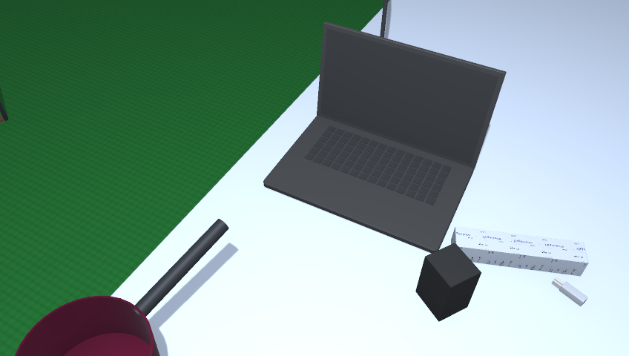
300 cm: is the spot at pixel 502,119 farther than that from the camera?
no
is the laptop at 390,136 behind the box at 521,251 depth-wise
yes
Which is the more faraway one, the plug at 570,291 or the spot at pixel 392,152?
the spot at pixel 392,152
Give me the range from the camera to the spot at pixel 502,105. (in cm)
121.5 cm
I'm wondering how far the box at 521,251 is from the plug at 570,291. (in cm)
9.4 cm
nearer the camera? the spot at pixel 438,274 or the spot at pixel 422,150
the spot at pixel 438,274
What is the direct line distance between the spot at pixel 108,302 and the laptop at 390,136, in cm?
61.6 cm
